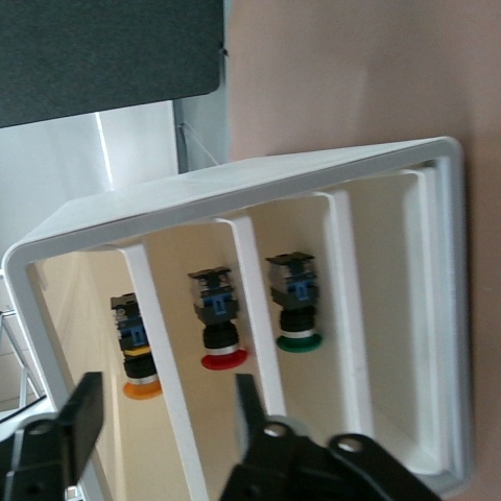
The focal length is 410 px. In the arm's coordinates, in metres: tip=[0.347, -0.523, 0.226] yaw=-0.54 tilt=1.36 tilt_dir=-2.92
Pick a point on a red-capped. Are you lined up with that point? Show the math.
Red-capped: at (222, 358)
Going straight down, the gripper lands: right of the image
Error right in the image ≈ -0.078 m
Error up in the image ≈ -0.131 m
Image right, in the arm's axes = (cos(yaw), sin(yaw)) = (cos(-0.54), sin(-0.54)) = (0.858, -0.514)
Image up, in the arm's axes = (-sin(yaw), cos(yaw)) = (0.514, 0.858)
Move = error right * image right + error up * image up = -0.078 * (0.858, -0.514) + (-0.131) * (0.514, 0.858) = (-0.134, -0.072) m
New position = tip + move = (0.347, -0.523) + (-0.134, -0.072) = (0.213, -0.595) m
Length of the move = sqrt((-0.134)^2 + (-0.072)^2) = 0.152 m
Lined up (within 0.02 m)? 0.152 >= 0.02, so no
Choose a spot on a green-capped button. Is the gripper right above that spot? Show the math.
Green-capped button: at (300, 343)
Going straight down, the gripper lands: right of the image
Error right in the image ≈ -0.070 m
Error up in the image ≈ -0.132 m
Image right, in the arm's axes = (cos(yaw), sin(yaw)) = (cos(-0.54), sin(-0.54)) = (0.858, -0.514)
Image up, in the arm's axes = (-sin(yaw), cos(yaw)) = (0.514, 0.858)
Move = error right * image right + error up * image up = -0.070 * (0.858, -0.514) + (-0.132) * (0.514, 0.858) = (-0.128, -0.077) m
New position = tip + move = (0.347, -0.523) + (-0.128, -0.077) = (0.219, -0.600) m
Length of the move = sqrt((-0.128)^2 + (-0.077)^2) = 0.149 m
Lined up (within 0.02 m)? 0.149 >= 0.02, so no
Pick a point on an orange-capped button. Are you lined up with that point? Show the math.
Orange-capped button: at (139, 360)
Going straight down, the gripper lands: right of the image
Error right in the image ≈ -0.086 m
Error up in the image ≈ -0.112 m
Image right, in the arm's axes = (cos(yaw), sin(yaw)) = (cos(-0.54), sin(-0.54)) = (0.858, -0.514)
Image up, in the arm's axes = (-sin(yaw), cos(yaw)) = (0.514, 0.858)
Move = error right * image right + error up * image up = -0.086 * (0.858, -0.514) + (-0.112) * (0.514, 0.858) = (-0.131, -0.052) m
New position = tip + move = (0.347, -0.523) + (-0.131, -0.052) = (0.216, -0.575) m
Length of the move = sqrt((-0.131)^2 + (-0.052)^2) = 0.141 m
Lined up (within 0.02 m)? 0.141 >= 0.02, so no
